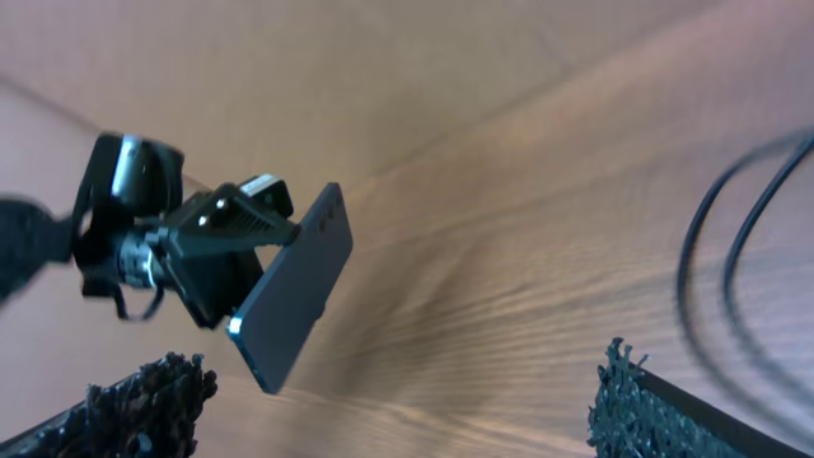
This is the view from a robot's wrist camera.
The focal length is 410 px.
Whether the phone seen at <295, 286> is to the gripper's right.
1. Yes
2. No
2
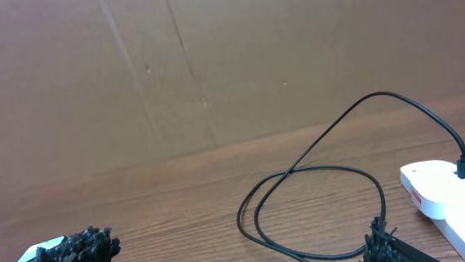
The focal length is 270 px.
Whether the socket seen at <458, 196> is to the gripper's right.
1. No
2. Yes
2
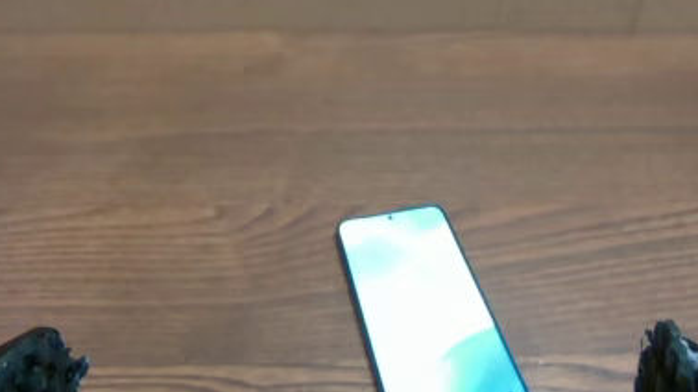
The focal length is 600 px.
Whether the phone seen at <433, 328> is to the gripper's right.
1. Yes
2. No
1
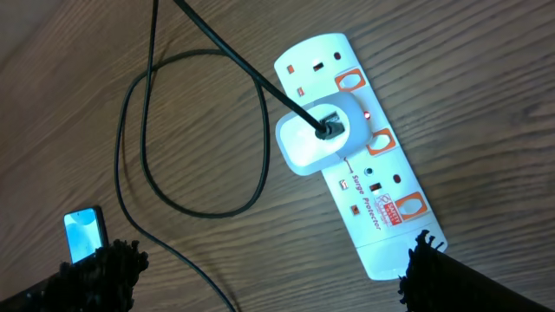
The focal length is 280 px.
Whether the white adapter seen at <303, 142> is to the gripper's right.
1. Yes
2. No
1
